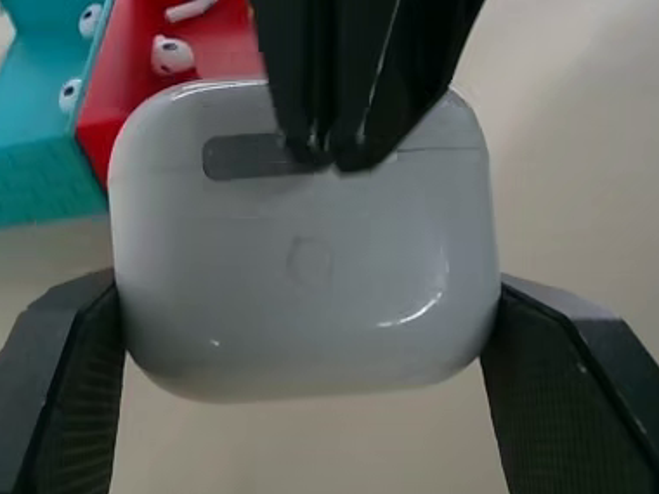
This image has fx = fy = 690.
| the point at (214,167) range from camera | 0.087 m. |
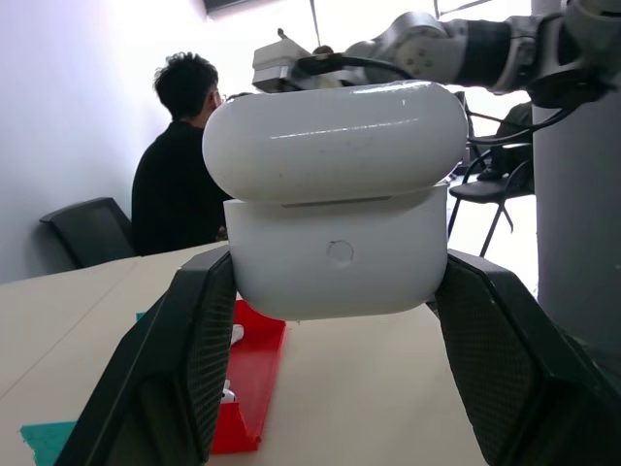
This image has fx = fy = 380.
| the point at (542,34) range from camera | 0.313 m. |
